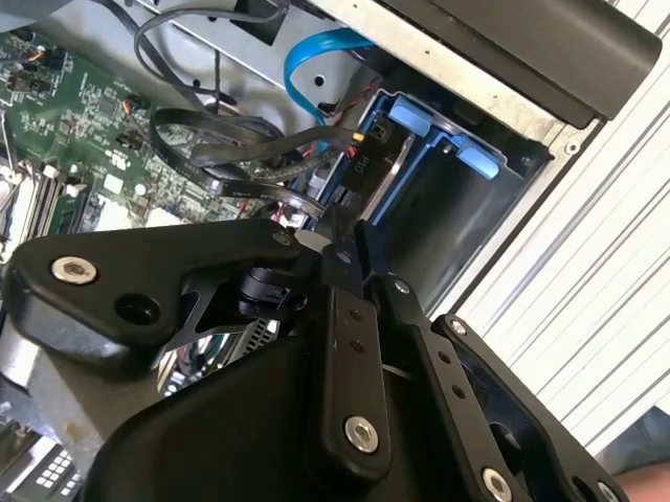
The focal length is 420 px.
Camera distance of pixel (34, 70)?
a. 50.5cm b. 17.5cm c. 29.7cm
c
Is the gap between the camera and pixel (428, 141) smaller than 40cm?
a. No b. Yes
b
Guess how far pixel (314, 64) is from the lens.
a. 4.4cm b. 9.6cm c. 20.8cm
c
Identify the one closer to the camera: pixel (422, 315) or pixel (654, 163).
a. pixel (654, 163) b. pixel (422, 315)
b
Guess how far pixel (546, 166) is from the lens.
a. 6.9cm b. 14.9cm
b
I'd like to know the distance between pixel (546, 166) and pixel (422, 315).
a. 7.7cm b. 5.2cm c. 11.5cm
a
